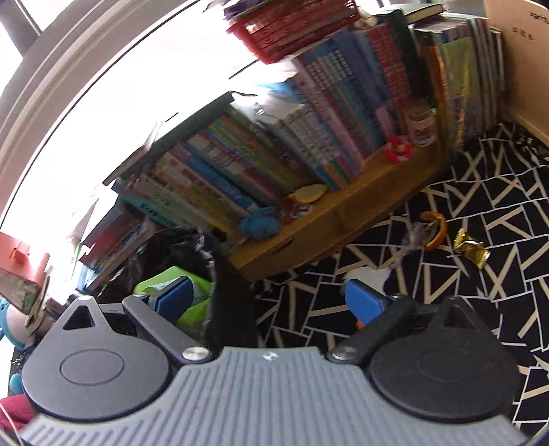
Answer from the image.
Operator: quick check: the surface at column 190, row 82 or the surface at column 466, row 217 closer to cam?
Robot: surface at column 466, row 217
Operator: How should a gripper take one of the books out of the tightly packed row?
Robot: Grip it gently by both sides of the spine and slide it straight out without tugging the top edge.
Operator: How far apart, point to point, are the surface at column 190, row 82 and the point @ column 366, row 209? [centimeters] Digits only.
Robot: 45.7
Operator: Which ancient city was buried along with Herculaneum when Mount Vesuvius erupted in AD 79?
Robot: Pompeii
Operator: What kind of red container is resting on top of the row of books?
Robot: Basket
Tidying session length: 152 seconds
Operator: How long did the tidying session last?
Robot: 152 seconds
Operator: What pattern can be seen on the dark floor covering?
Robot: It has pale, cream-coloured lines crossing at angles over a black background.
